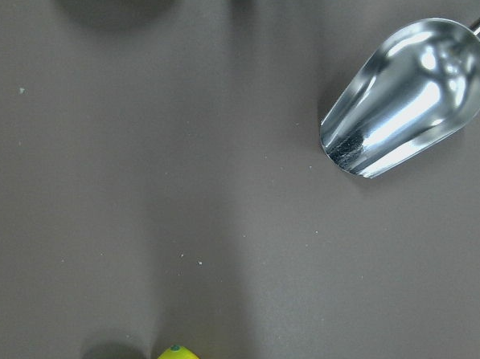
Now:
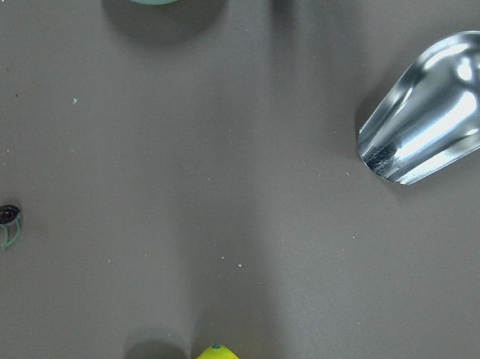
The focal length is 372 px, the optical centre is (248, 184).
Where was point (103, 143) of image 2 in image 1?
[53, 135]
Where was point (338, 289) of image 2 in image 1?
[302, 285]
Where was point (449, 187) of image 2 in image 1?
[413, 180]
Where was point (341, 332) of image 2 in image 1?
[305, 329]
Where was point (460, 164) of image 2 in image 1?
[423, 156]
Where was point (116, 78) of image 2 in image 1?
[66, 65]
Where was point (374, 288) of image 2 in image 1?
[338, 284]
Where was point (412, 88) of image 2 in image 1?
[375, 77]
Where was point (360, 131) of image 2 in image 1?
[322, 122]
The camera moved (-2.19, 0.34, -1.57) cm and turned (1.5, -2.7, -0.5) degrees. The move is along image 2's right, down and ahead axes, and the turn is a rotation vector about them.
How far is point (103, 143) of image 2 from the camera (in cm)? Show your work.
Same point in image 1: (53, 135)
Lens distortion: small
With the camera's turn undone = (53, 135) rotated by (-1.5, 2.7, 0.5) degrees = (76, 144)
Shift in x = 76 - 103 = -27 px
Pixels from centre = 76 - 248 = -172 px
Depth = (focal length * move right - pixels from centre * move ahead) / shift = (372 * (-2.19) - (-172) * (-1.57)) / (-27) = (-814.68 - 270.04) / (-27) = -1084.72 / (-27) = 40.2 cm
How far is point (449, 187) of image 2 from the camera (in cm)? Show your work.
Same point in image 1: (413, 180)
Lens distortion: small
With the camera's turn undone = (413, 180) rotated by (-1.5, 2.7, 0.5) degrees = (434, 191)
Shift in x = 434 - 449 = -15 px
Pixels from centre = 434 - 248 = 186 px
Depth = (focal length * move right - pixels from centre * move ahead) / shift = (372 * (-2.19) - 186 * (-1.57)) / (-15) = (-814.68 - (-292.02)) / (-15) = -522.66 / (-15) = 34.8 cm
